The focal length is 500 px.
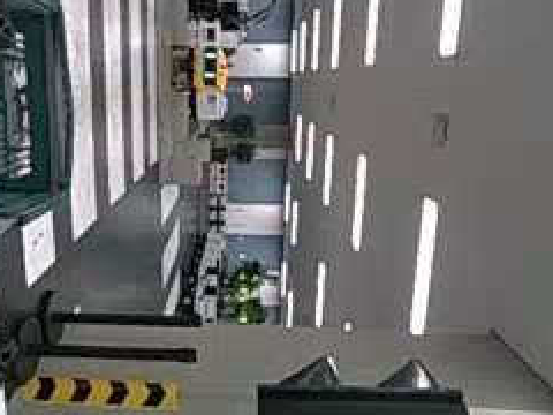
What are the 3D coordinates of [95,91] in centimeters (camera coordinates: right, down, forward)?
(-134.0, -86.7, 353.7)

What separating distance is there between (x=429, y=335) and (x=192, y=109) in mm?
6941

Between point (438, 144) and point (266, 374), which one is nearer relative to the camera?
point (266, 374)

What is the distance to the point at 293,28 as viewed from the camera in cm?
1125.6

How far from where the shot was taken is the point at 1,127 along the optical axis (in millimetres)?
489

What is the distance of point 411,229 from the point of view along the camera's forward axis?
4.848 metres

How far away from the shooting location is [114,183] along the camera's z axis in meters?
4.127

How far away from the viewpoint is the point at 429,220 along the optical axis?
4.378 m

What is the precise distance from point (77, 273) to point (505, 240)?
8.916 feet

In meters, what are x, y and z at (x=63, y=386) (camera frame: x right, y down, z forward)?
(-1.080, 0.912, 2.426)

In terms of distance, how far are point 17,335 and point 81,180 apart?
1273mm

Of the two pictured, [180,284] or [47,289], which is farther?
[180,284]

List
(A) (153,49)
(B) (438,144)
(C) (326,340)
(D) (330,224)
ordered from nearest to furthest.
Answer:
1. (C) (326,340)
2. (B) (438,144)
3. (A) (153,49)
4. (D) (330,224)

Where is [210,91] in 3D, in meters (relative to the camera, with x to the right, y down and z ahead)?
(-0.937, -1.650, 6.978)

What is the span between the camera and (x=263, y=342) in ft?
10.105

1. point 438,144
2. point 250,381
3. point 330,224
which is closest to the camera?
point 250,381

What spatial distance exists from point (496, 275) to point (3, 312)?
2.874m

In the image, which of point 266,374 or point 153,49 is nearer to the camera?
point 266,374

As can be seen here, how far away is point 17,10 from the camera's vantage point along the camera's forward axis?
1.440ft

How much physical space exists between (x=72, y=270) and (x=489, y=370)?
2.537 metres

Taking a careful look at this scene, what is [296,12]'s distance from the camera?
441.68 inches

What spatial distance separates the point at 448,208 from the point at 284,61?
26.333 feet

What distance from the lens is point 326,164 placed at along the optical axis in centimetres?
879.1
